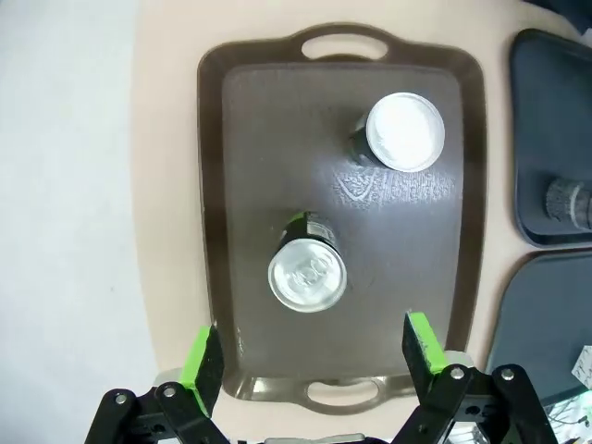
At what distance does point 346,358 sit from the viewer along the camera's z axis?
0.374 m

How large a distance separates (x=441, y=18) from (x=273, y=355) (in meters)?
0.427

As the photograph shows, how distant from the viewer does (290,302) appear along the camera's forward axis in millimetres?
229

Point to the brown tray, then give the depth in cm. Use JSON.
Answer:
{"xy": [260, 166], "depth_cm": 32.2}

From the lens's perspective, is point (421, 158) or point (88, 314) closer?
point (421, 158)

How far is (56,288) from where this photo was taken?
0.362m

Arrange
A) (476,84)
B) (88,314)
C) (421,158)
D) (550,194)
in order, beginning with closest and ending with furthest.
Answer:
(421,158)
(476,84)
(550,194)
(88,314)

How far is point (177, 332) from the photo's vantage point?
0.371 meters

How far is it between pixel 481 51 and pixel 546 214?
0.206 metres

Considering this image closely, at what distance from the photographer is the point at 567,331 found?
371mm

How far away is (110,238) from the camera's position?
34.4 cm

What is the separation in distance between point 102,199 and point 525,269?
50.9cm

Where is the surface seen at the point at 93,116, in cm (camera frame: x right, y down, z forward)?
(-23.7, -14.0, 31.1)

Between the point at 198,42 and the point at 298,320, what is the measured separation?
318 millimetres

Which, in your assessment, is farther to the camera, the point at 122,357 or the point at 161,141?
the point at 122,357

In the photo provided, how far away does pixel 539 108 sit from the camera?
0.300 meters

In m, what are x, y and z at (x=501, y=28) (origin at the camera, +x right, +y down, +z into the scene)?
(0.229, -0.242, 0.281)

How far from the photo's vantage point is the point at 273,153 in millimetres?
319
